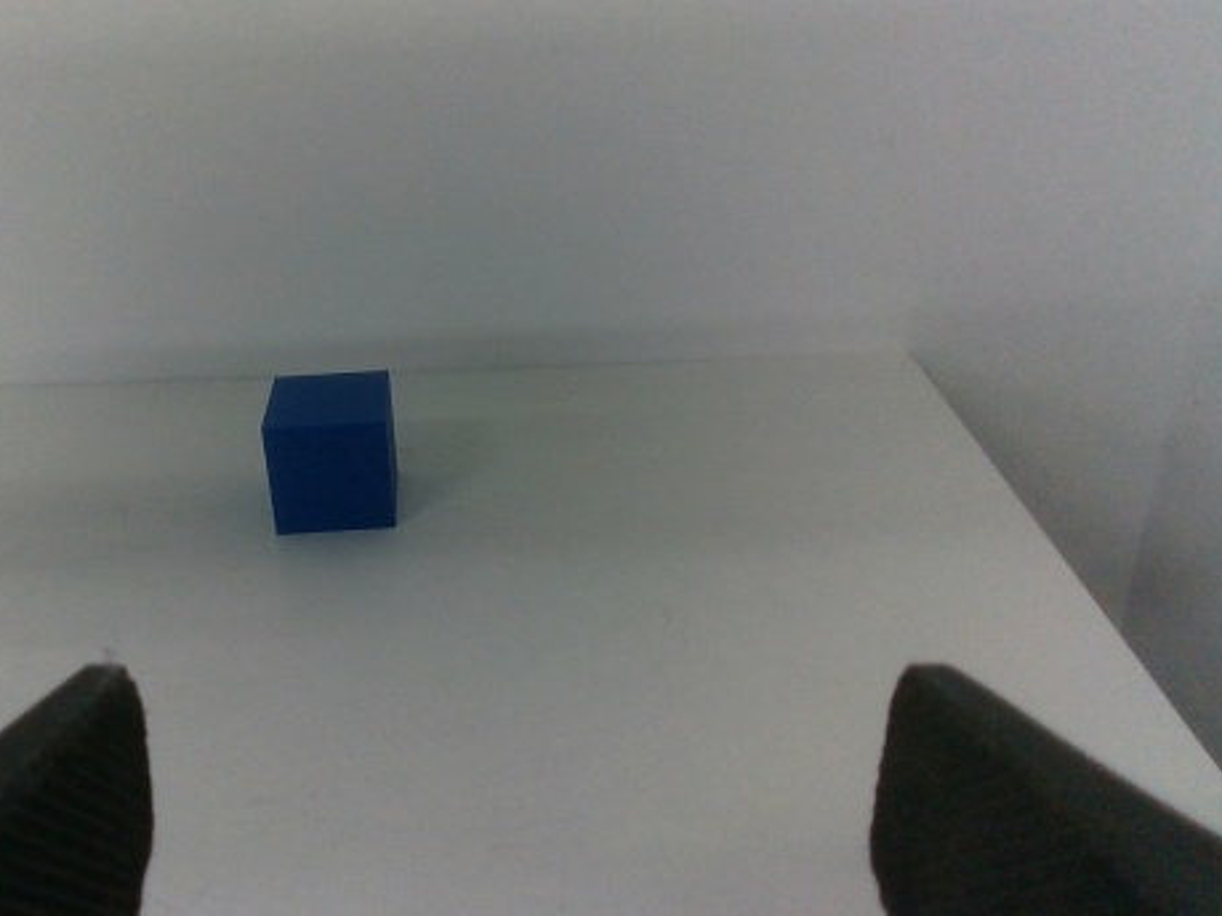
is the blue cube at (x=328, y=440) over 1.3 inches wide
Yes

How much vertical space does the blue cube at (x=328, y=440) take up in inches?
2.1 inches

